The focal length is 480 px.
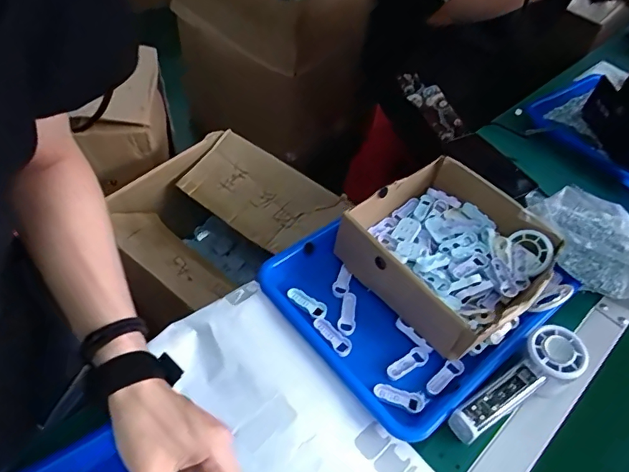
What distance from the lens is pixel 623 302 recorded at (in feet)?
1.951

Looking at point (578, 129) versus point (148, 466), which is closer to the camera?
point (148, 466)

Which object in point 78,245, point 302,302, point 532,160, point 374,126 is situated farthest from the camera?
point 374,126

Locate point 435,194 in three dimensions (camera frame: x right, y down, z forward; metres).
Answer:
(0.167, -0.057, 0.658)

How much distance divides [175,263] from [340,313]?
0.453 meters

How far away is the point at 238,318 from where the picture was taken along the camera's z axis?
1.742ft

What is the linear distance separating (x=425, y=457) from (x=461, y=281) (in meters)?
0.197

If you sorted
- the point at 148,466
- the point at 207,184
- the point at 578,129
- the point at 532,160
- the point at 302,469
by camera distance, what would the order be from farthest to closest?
the point at 207,184 → the point at 578,129 → the point at 532,160 → the point at 302,469 → the point at 148,466

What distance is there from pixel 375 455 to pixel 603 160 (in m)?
0.612

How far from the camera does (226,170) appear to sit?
1036 millimetres

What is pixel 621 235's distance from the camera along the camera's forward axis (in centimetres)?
54.9

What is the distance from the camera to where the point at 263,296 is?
1.795 ft

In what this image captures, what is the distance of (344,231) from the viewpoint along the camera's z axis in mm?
560

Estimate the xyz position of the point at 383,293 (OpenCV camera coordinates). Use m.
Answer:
(0.080, 0.067, 0.553)

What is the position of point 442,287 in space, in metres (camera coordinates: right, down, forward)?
(0.149, 0.060, 0.556)

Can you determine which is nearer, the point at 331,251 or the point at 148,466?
the point at 148,466

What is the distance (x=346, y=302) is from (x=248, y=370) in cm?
13.8

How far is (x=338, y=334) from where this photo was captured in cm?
53.0

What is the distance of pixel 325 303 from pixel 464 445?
0.206 m

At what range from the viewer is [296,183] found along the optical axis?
1001 millimetres

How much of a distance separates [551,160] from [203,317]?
0.618 m

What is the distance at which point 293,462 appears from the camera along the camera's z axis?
44.3cm

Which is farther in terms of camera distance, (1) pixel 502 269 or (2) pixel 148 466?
(1) pixel 502 269
